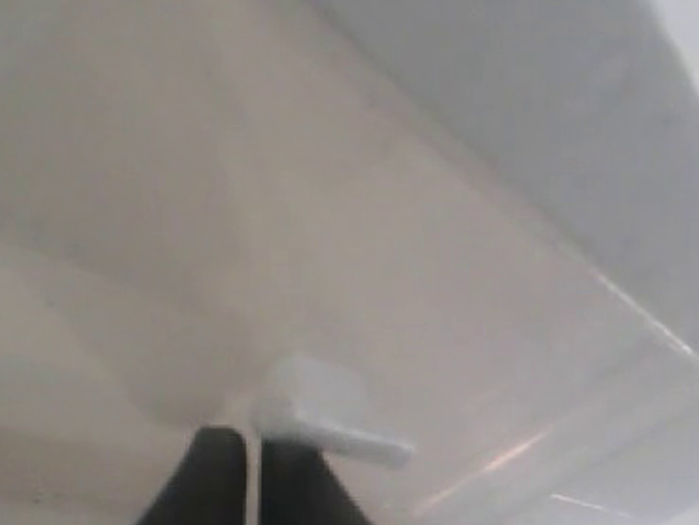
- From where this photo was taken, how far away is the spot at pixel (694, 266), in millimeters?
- 139 millimeters.
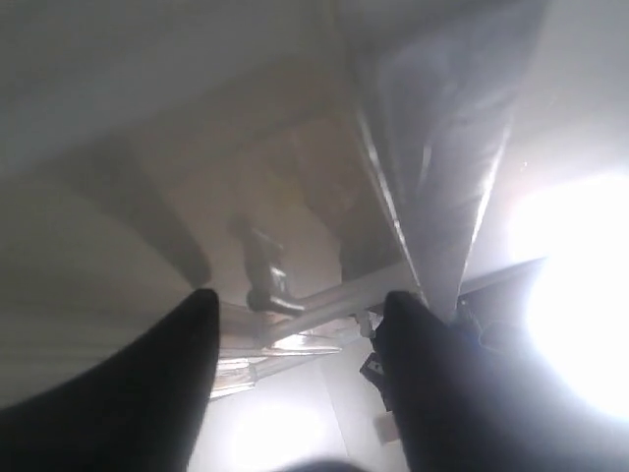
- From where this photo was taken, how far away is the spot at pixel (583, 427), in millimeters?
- 61 millimeters.
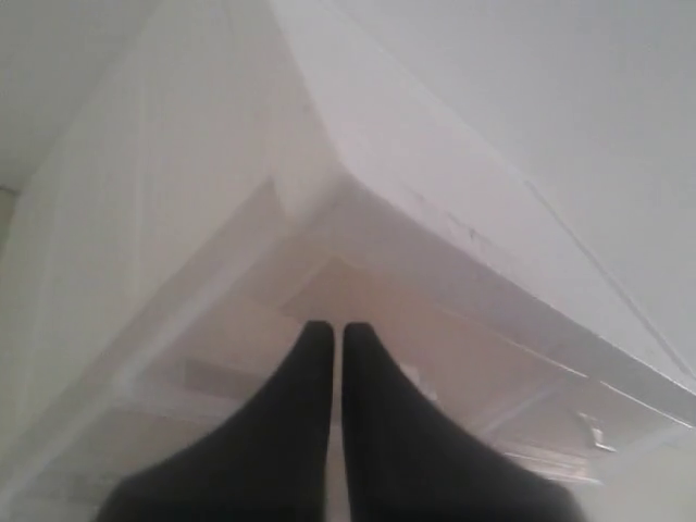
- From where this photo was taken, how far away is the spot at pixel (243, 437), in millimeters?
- 69 millimeters.
